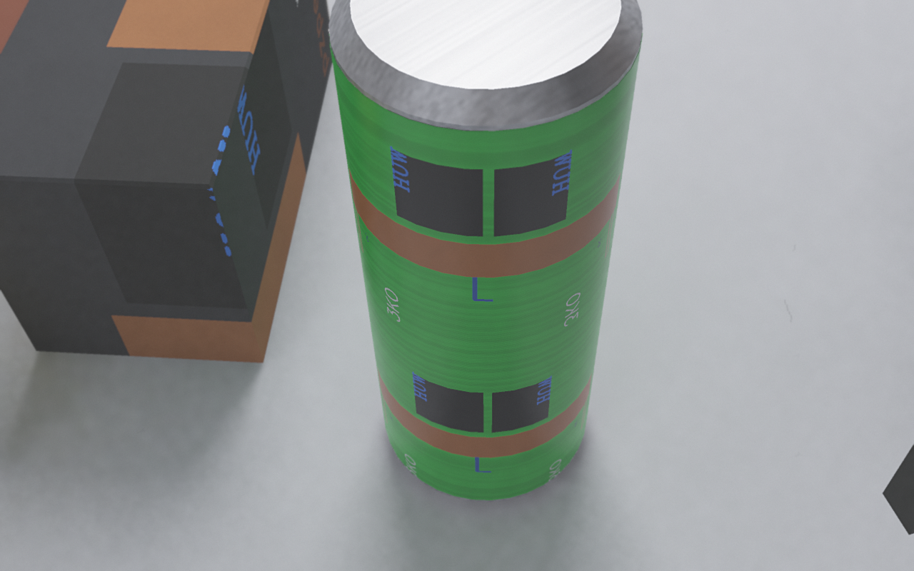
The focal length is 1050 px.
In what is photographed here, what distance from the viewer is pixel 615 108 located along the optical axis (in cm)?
17.3

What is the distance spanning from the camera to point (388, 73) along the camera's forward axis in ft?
0.542

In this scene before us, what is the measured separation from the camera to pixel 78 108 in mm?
254

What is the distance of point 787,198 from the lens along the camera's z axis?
327 millimetres

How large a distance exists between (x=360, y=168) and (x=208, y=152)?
7.1 centimetres

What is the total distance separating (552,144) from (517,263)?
0.028 m

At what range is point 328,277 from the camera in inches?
12.26

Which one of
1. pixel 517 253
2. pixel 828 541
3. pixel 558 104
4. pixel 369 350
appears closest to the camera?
pixel 558 104

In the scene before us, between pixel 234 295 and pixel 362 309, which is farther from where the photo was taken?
pixel 362 309

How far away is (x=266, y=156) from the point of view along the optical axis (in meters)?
0.285

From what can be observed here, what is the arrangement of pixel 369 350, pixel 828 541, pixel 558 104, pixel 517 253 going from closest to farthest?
pixel 558 104, pixel 517 253, pixel 828 541, pixel 369 350

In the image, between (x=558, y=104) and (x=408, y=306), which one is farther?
(x=408, y=306)

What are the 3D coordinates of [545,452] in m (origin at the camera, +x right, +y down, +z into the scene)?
(0.021, 0.039, 0.249)

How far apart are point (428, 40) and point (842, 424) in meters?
0.169

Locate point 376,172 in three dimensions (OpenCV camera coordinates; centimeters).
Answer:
(-1.4, -1.9, 18.1)

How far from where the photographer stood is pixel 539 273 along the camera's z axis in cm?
19.3

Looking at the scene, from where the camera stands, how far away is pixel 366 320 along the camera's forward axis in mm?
301

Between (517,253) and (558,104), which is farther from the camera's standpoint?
(517,253)

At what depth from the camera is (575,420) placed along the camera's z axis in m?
0.250

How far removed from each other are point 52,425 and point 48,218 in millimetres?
63

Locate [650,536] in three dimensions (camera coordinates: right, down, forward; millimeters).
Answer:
(47, 62, 258)

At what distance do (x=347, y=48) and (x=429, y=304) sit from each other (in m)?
0.053

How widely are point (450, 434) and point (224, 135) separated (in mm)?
87
